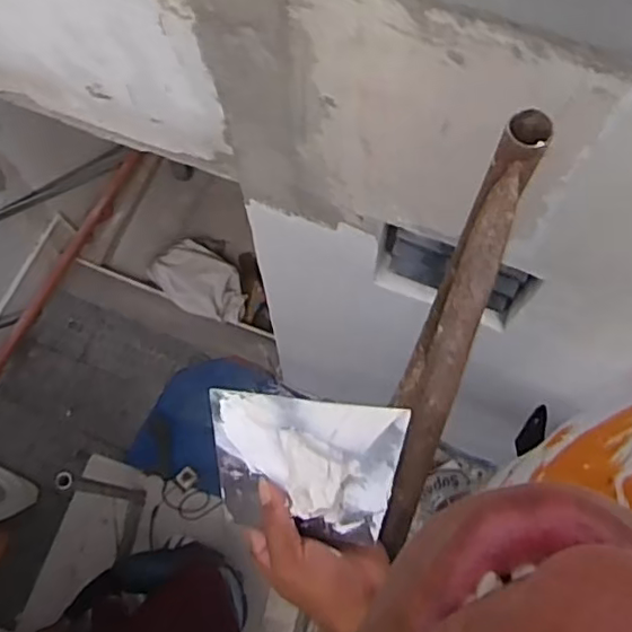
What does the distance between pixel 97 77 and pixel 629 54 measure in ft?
3.39

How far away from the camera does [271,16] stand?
0.95m

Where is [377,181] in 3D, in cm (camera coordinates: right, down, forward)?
(11.9, -26.1, 130.2)

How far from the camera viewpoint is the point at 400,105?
1.04 m

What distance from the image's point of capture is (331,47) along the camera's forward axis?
0.97 metres

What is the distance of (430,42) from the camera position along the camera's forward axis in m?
0.88

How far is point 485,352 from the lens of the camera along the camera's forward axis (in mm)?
1875

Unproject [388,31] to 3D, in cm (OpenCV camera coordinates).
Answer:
(9.5, -37.3, 88.0)

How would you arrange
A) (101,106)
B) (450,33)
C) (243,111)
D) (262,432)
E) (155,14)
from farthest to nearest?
(101,106)
(243,111)
(155,14)
(450,33)
(262,432)

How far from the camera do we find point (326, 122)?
116.8cm

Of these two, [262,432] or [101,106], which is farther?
[101,106]

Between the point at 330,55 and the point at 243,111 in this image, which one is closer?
the point at 330,55

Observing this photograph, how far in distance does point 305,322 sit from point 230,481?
75.54 inches

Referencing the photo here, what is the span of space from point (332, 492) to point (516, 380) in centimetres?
143.9

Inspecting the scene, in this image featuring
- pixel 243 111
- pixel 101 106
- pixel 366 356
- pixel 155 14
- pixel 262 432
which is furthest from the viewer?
pixel 366 356

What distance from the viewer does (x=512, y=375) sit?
180.7cm

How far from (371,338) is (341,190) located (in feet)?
3.40

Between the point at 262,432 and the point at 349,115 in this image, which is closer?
the point at 262,432

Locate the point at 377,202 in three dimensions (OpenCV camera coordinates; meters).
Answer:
(0.127, -0.234, 1.389)

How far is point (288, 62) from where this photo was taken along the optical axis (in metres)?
1.05

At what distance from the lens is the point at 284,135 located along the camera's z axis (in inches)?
50.98

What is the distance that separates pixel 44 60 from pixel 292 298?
3.948 ft

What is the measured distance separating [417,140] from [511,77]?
26.8 cm
